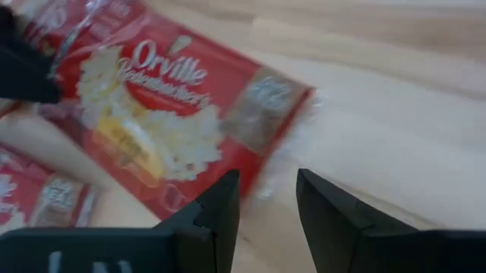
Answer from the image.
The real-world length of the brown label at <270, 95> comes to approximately 46 mm.
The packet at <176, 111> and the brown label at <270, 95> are 63 mm apart.
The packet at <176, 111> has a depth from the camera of 163 mm.
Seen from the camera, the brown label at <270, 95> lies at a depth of 145 mm.
